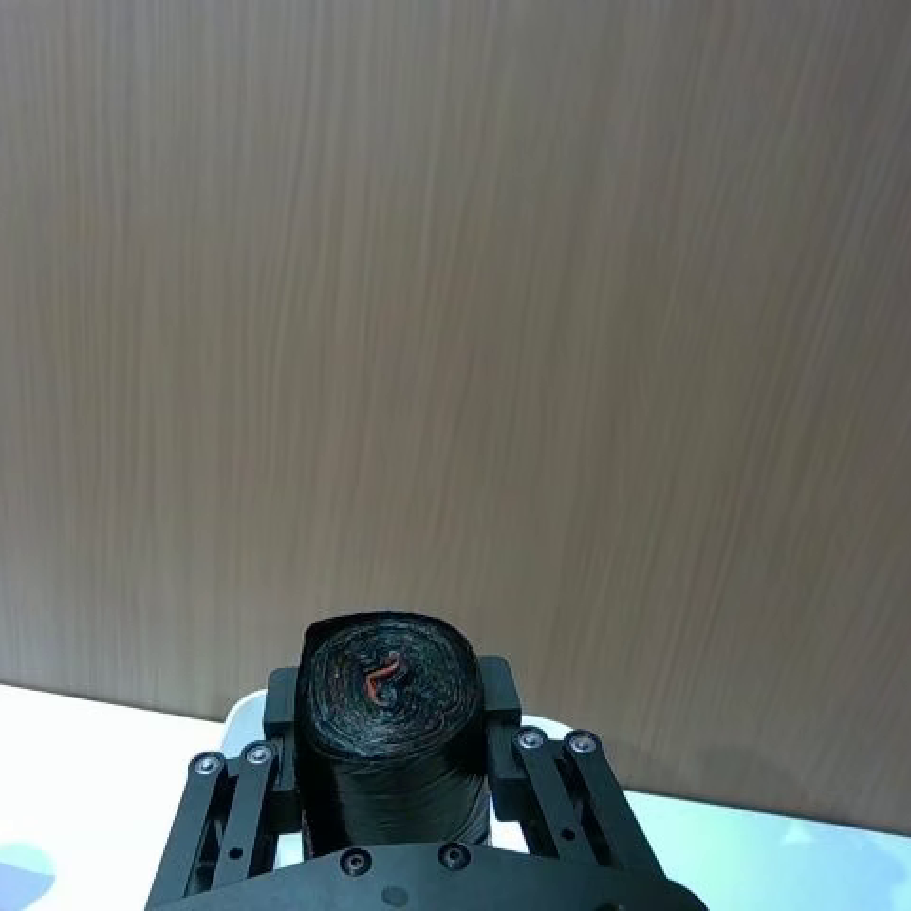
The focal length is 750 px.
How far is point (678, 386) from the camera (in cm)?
42.7
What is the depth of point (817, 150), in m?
0.38
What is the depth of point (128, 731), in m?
0.53
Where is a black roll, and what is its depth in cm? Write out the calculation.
Position in the image: (390, 725)
Edges: (296, 737), (482, 726)
Span in the image = sqrt((482 - 296)**2 + (737 - 726)**2) = 186 px
True span ~ 3.5 cm
Depth = focal length * true span / span in the image = 750 * 3.5 / 186 = 14.1 cm
